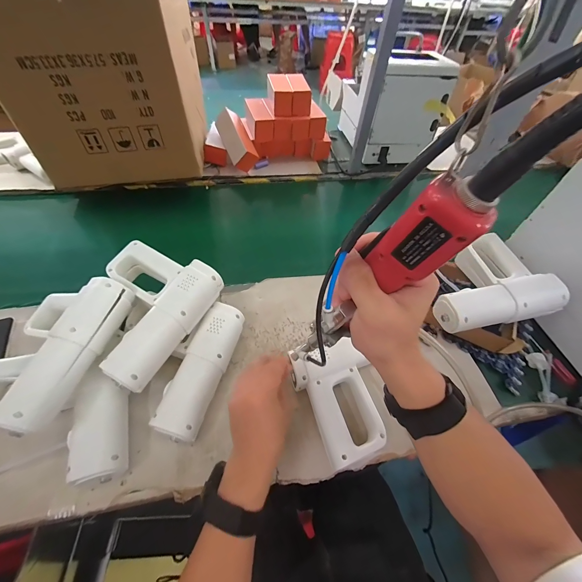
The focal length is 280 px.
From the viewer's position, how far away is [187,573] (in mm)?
264

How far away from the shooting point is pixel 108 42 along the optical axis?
1.778 ft

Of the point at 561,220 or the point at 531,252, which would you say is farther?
the point at 531,252

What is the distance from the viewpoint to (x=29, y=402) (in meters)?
0.326

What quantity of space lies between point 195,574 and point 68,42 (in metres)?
0.862

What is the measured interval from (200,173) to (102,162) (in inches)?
9.07

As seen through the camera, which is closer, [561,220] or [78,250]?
[561,220]

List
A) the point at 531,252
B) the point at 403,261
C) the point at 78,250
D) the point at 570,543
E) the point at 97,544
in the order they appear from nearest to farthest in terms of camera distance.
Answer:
the point at 403,261
the point at 570,543
the point at 531,252
the point at 78,250
the point at 97,544

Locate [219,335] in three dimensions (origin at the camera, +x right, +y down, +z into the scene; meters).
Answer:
(-0.116, 0.072, 0.448)

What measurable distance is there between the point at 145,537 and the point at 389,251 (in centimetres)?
115.3

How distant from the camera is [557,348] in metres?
0.536

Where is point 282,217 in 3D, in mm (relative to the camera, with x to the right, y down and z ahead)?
(-28, -251, 950)

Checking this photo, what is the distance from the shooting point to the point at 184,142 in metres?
0.692

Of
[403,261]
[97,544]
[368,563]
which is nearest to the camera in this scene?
[403,261]

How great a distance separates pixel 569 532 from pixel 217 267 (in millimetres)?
863

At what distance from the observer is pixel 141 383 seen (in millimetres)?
381

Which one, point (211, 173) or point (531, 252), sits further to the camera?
point (211, 173)

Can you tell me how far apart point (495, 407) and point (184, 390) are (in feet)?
1.631

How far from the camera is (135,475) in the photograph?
386 millimetres

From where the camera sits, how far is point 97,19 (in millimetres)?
518

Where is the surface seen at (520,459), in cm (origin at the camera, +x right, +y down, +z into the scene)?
(21.9, 16.0, 26.4)

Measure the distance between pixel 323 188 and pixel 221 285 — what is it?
0.589 meters

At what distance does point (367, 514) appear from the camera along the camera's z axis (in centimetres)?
52.0
